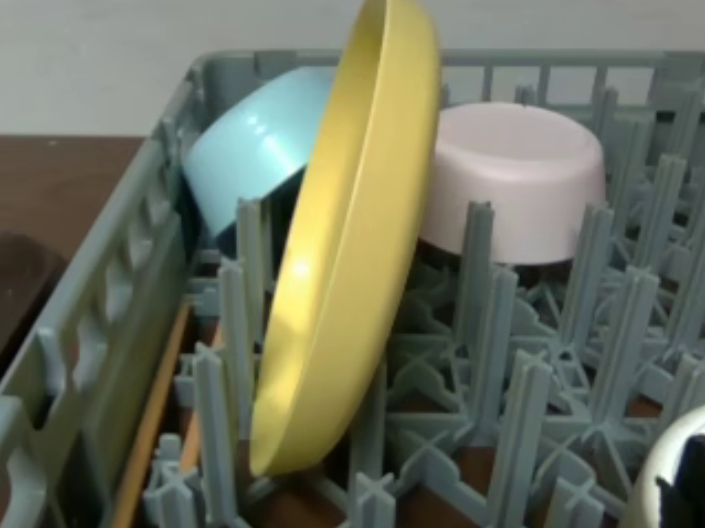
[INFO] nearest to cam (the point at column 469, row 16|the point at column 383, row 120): point at column 383, row 120
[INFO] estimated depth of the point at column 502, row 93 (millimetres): 516
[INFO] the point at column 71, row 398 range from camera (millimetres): 244
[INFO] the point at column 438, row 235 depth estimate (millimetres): 377
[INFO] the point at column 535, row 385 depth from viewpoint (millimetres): 237
